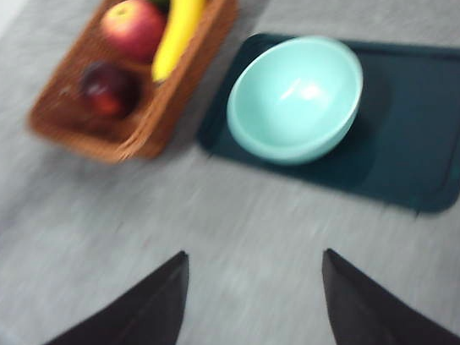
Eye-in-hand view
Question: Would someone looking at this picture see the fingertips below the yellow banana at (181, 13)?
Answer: Yes

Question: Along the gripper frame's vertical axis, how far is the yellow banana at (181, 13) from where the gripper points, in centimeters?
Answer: Up: 8.3 centimeters

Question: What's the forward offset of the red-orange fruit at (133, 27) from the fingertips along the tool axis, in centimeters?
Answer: 37.2 centimeters

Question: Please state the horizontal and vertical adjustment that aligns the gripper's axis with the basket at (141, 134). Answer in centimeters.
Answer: Left: 11.2 centimeters, then down: 3.2 centimeters

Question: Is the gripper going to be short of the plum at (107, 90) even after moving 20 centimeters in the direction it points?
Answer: Yes

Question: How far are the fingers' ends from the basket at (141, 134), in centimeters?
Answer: 29.0 centimeters

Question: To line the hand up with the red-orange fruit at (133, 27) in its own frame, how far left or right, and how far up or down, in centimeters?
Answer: Left: 14.0 centimeters, then up: 6.7 centimeters

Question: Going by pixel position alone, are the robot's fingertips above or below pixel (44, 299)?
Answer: Above

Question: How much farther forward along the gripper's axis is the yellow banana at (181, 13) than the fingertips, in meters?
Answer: 0.368 meters

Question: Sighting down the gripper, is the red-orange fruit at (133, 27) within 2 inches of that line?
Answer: No

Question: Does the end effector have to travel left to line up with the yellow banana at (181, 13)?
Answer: Yes

